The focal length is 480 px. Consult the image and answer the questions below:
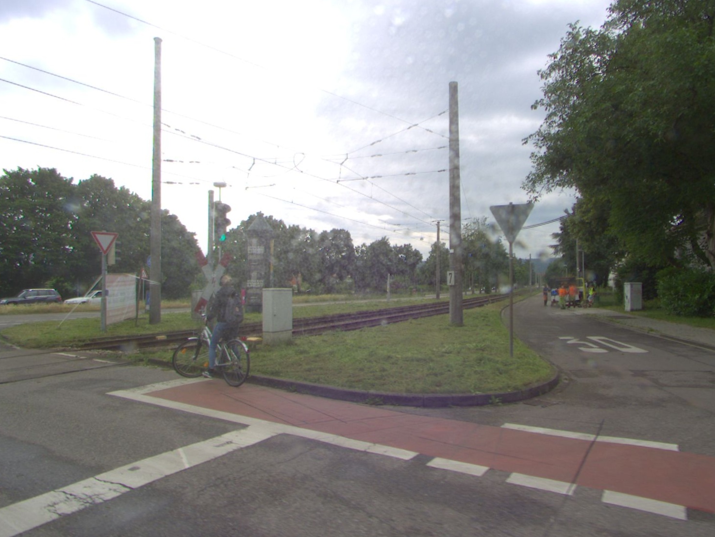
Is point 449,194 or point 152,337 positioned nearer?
point 152,337

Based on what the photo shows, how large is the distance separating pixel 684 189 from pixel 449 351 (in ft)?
49.9

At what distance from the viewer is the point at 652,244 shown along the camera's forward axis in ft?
69.8

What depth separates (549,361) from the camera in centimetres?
1016

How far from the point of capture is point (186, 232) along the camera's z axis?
60503 mm

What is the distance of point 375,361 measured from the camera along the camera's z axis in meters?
8.69

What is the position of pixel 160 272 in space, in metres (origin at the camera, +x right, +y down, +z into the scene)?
(-7.73, 0.15, 18.92)

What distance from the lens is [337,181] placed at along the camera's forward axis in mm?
18058

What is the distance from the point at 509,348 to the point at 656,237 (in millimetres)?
14797

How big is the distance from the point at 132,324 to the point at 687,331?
64.7 feet

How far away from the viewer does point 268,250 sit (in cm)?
2592

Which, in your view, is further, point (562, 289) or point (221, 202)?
point (221, 202)

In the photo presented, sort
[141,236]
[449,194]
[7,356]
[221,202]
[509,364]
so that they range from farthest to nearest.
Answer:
[141,236] > [221,202] > [449,194] > [7,356] > [509,364]

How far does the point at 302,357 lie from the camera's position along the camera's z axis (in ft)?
29.4

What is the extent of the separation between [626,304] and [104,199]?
52.1 m

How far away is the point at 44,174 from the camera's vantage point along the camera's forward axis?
167 ft

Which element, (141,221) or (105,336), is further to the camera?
(141,221)

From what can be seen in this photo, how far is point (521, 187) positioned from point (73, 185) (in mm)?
46199

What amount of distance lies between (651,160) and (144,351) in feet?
61.9

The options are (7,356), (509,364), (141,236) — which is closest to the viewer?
(509,364)

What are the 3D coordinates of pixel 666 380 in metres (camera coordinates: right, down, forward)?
(5.36, 1.86, 8.12)

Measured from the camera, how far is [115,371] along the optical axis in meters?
8.80

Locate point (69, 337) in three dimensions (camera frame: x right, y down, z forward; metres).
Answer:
(-8.66, 2.02, 14.53)
